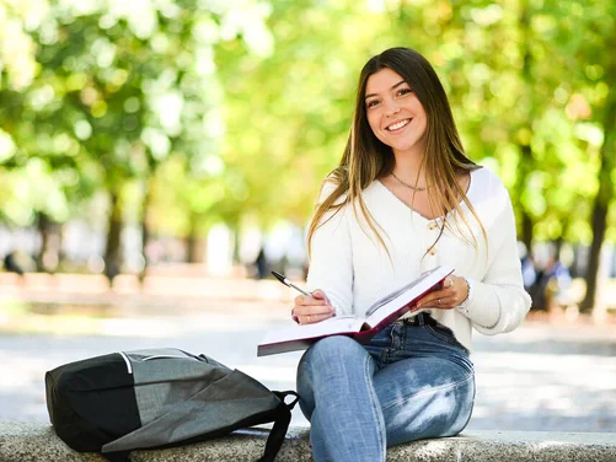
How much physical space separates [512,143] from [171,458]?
1645cm

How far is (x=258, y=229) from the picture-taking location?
172 ft

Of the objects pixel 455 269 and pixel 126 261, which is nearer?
pixel 455 269

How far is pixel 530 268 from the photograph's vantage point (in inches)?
1056

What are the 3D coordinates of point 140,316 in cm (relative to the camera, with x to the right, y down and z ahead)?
(-313, 160, 2209)

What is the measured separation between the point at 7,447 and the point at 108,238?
1194 inches

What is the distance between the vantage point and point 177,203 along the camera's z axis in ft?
152

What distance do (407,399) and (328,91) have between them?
18411 millimetres

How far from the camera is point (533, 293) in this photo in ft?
88.3

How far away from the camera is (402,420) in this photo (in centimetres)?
405

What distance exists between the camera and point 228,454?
4172 mm

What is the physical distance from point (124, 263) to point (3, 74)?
36.3 m

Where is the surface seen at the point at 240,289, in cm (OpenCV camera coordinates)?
(-218, 189, 3803)

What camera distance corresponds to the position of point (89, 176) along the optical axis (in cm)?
3351

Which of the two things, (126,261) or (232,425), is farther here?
(126,261)

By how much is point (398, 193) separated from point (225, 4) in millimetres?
10671

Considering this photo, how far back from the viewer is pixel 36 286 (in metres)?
34.0

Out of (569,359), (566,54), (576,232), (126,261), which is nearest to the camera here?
(566,54)

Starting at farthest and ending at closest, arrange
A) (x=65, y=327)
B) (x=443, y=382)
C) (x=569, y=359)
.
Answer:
(x=65, y=327)
(x=569, y=359)
(x=443, y=382)

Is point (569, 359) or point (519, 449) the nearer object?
point (519, 449)

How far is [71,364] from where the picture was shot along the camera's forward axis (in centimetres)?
402

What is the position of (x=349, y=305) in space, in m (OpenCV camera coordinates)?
(0.16, 0.29, 4.55)

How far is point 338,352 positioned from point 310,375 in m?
0.16
